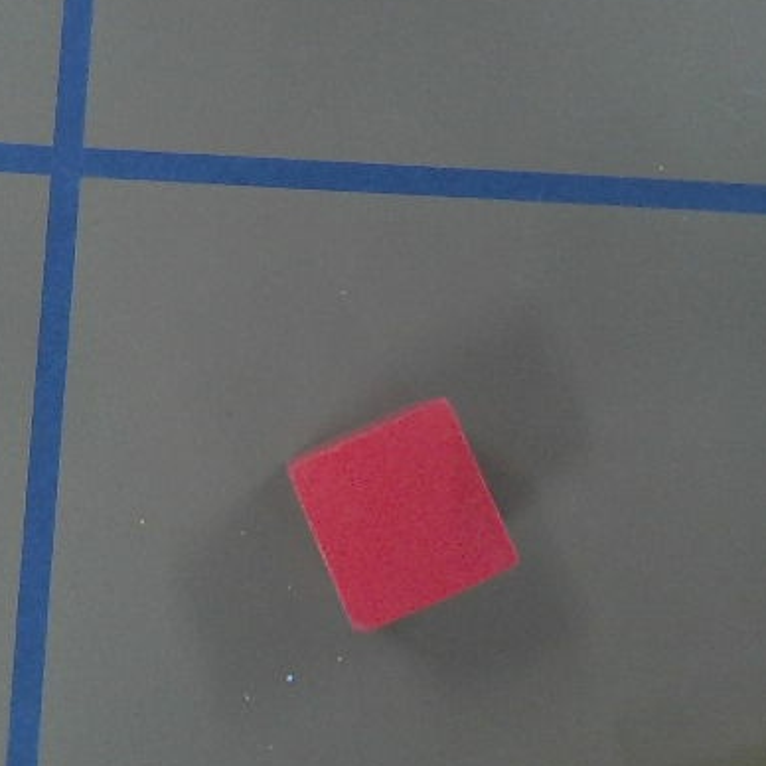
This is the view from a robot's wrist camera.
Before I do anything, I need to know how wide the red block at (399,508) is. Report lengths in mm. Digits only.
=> 49
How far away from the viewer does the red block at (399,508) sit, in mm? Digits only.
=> 250
